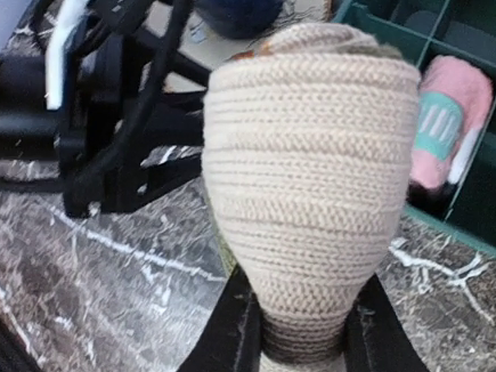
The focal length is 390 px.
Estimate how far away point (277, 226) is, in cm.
6.1
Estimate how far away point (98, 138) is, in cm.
16.8
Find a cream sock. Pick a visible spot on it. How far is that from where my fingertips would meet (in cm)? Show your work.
Where the fingertips would meet: at (302, 272), depth: about 8.1 cm
Cream sock: at (312, 120), depth: about 5.8 cm
Forward = object depth - fingertip depth = 5.8 - 8.1 = -2.3 cm
Right of the fingertips: about 0.1 cm
Down from the fingertips: about -3.2 cm
Distance = sqrt(forward^2 + right^2 + down^2) = sqrt((-2.3)^2 + 0.1^2 + (-3.2)^2) = 3.9 cm
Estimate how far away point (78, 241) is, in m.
0.370
